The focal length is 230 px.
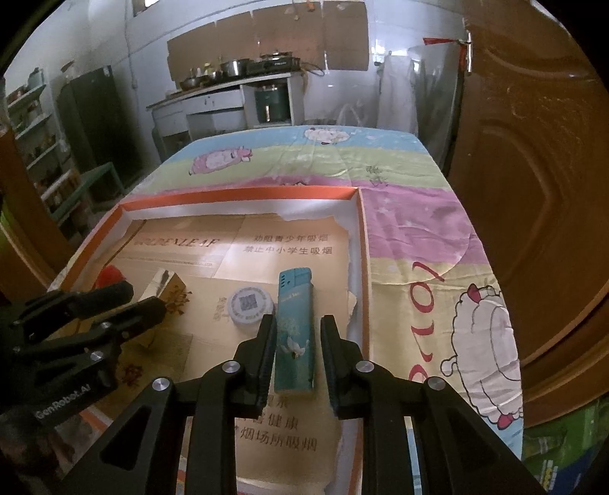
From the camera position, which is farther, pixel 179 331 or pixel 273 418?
pixel 179 331

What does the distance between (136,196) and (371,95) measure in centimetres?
185.0

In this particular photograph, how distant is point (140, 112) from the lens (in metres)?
1.761

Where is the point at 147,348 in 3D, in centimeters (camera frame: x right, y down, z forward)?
(-11.3, 6.5, 13.9)

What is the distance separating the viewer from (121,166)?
192.0 centimetres

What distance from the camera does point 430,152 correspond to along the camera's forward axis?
112.2 cm

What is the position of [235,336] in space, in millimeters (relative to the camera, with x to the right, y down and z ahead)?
(-42, 49, 144)

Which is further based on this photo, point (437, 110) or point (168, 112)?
point (168, 112)

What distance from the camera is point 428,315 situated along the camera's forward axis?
0.145 meters

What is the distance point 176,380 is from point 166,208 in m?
0.195

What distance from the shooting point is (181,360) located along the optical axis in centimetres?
13.4

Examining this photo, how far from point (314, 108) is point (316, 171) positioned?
172.9 cm

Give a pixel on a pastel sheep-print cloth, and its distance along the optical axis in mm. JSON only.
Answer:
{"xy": [419, 228], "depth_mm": 206}

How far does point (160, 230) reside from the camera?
233 millimetres

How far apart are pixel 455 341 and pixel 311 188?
6.68 inches

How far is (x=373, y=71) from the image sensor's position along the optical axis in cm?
132.7

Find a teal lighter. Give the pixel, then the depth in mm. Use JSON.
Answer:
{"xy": [295, 331], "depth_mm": 130}

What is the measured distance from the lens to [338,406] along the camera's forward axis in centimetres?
6.6

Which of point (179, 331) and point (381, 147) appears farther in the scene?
point (381, 147)

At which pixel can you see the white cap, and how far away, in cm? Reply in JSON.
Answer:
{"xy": [249, 305], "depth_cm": 14.3}
